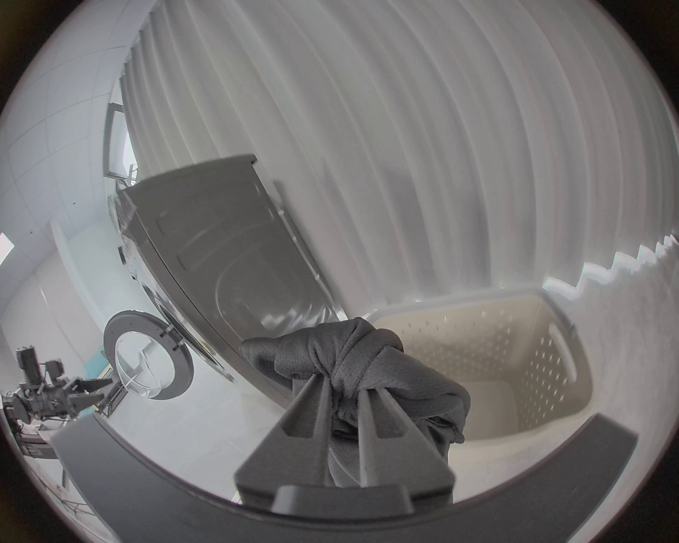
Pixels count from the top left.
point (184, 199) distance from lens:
30.4 centimetres
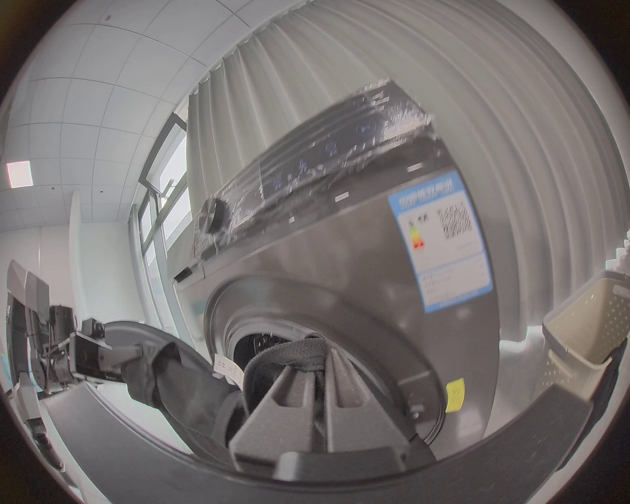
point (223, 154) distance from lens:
94.5 centimetres
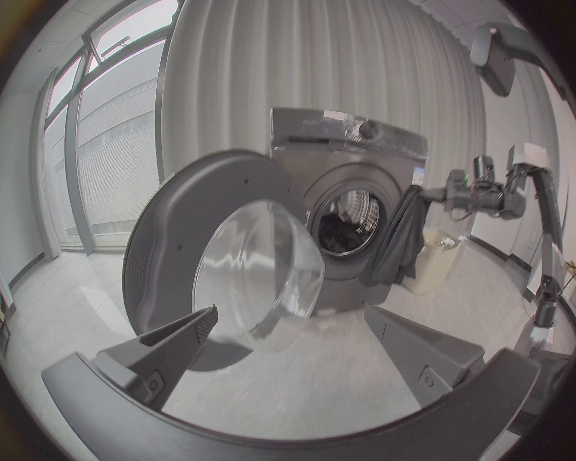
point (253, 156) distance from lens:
22.3 centimetres
